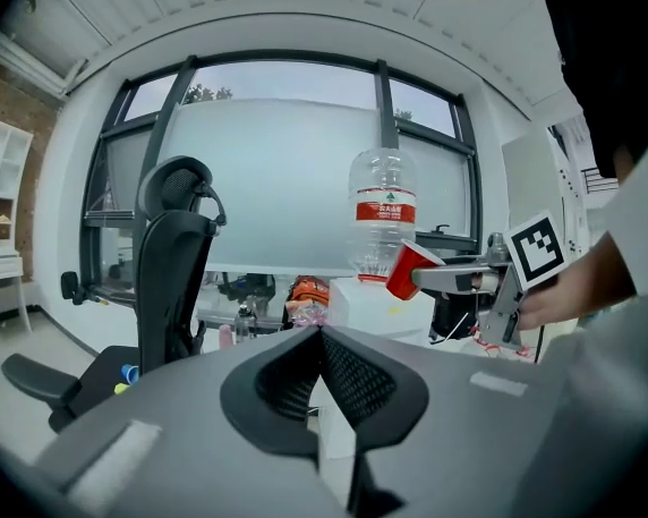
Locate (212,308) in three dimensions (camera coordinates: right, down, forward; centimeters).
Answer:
(-77.5, 36.0, 105.1)

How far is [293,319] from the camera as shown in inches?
31.23

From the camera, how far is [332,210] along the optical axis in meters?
1.00

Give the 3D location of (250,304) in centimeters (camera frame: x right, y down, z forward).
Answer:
(-48.7, 30.9, 108.0)

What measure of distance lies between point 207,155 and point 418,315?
54.28 inches

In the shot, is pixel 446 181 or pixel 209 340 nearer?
pixel 209 340

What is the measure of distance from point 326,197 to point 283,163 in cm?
34.0

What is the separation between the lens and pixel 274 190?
946mm

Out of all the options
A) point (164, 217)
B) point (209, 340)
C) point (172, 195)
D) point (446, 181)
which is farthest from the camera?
point (446, 181)

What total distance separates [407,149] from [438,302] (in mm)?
1110

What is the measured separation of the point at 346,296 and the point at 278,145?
98.4 centimetres

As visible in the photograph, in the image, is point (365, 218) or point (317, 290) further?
point (317, 290)

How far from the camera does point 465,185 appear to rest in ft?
3.77

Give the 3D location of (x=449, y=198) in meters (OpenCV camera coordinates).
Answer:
(0.986, -0.457, 1.132)

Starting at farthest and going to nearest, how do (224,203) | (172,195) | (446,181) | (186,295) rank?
(446,181)
(224,203)
(186,295)
(172,195)

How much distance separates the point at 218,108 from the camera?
0.82 meters

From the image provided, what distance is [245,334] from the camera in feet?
2.81

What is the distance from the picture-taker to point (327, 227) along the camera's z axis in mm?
1012

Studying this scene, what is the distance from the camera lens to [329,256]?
40.58 inches

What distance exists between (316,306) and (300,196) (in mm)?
630

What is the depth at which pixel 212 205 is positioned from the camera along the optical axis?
2.961ft

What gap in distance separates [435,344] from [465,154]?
150.7cm

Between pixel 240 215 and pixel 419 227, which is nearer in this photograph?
pixel 240 215
